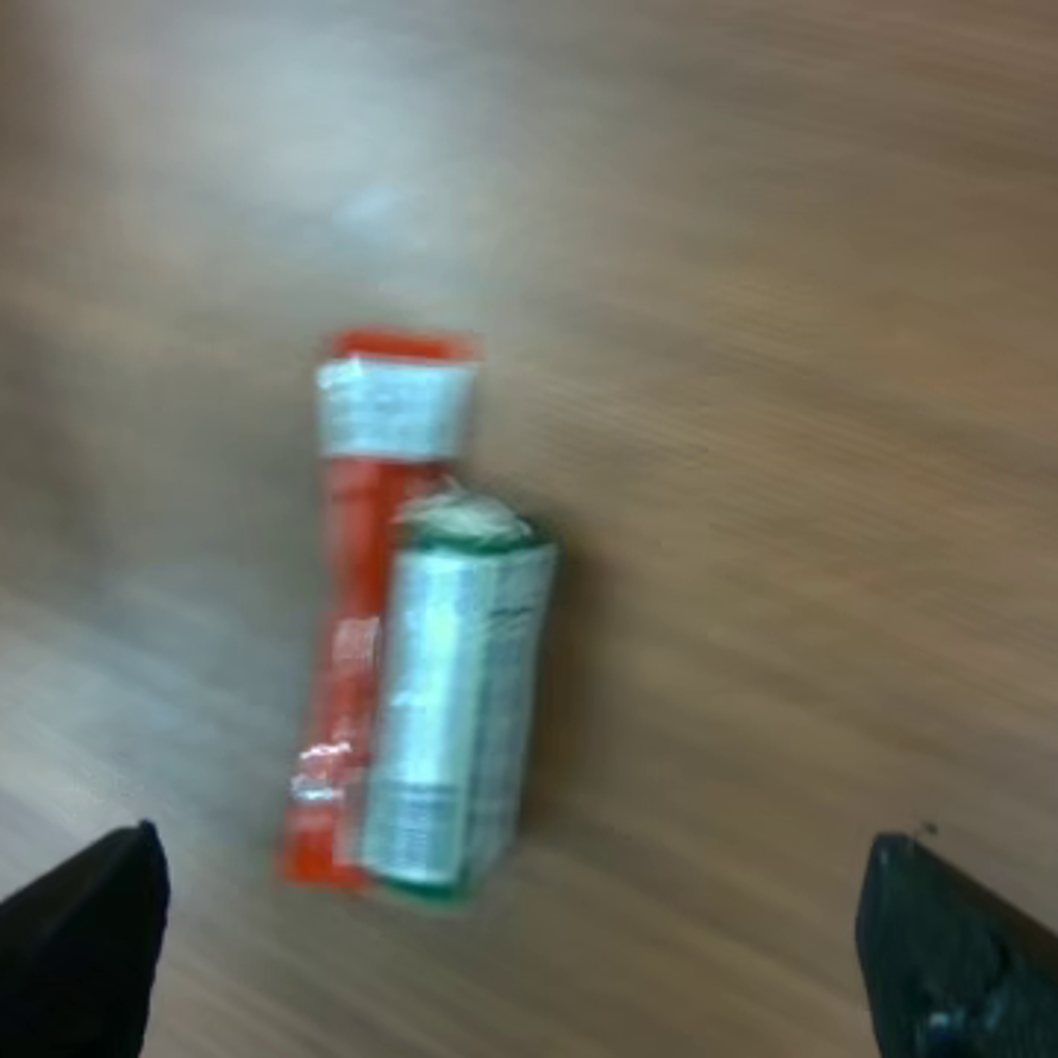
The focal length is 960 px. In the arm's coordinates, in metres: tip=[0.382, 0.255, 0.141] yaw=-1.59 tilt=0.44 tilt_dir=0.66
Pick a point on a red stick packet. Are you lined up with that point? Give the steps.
Red stick packet: at (392, 377)
Where the gripper would land: (687, 616)
Error right in the picture ≈ -0.078 m
Error up in the picture ≈ 0.060 m
Picture right, in the arm's axes = (cos(yaw), sin(yaw)) = (cos(-1.59), sin(-1.59)) = (-0.019, -1.000)
Picture up, in the arm's axes = (-sin(yaw), cos(yaw)) = (1.000, -0.019)
Move = error right × picture right + error up × picture up = -0.078 × (-0.019, -1.000) + 0.060 × (1.000, -0.019) = (0.061, 0.077) m
New position = tip + move = (0.382, 0.255) + (0.061, 0.077) = (0.443, 0.332) m
Distance to move = √(0.061² + 0.077²) = 0.098 m
Lined up (within 0.02 m)? 0.098 ≥ 0.02, so no
